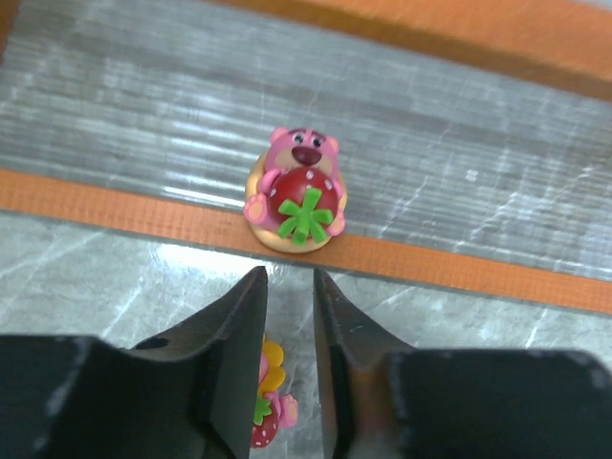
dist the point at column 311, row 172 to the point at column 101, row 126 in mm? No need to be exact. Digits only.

145

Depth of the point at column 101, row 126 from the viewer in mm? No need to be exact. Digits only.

223

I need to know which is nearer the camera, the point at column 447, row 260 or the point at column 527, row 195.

point at column 447, row 260

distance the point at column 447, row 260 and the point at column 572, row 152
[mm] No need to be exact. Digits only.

146

